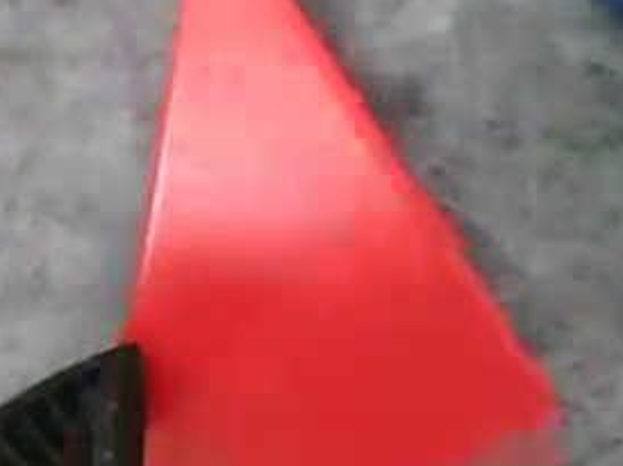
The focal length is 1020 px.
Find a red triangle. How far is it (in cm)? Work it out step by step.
Pixel: (337, 369)
Endpoints: (140, 267), (510, 329)
Apparent size = sqrt((510 - 140)^2 + (329 - 267)^2) = 375 px
Actual size: about 4.3 cm
Depth = focal length * actual size / apparent size = 1020 * 4.3 / 375 = 11.7 cm
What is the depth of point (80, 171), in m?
0.114
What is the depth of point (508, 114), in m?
0.114
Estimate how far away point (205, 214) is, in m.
0.113
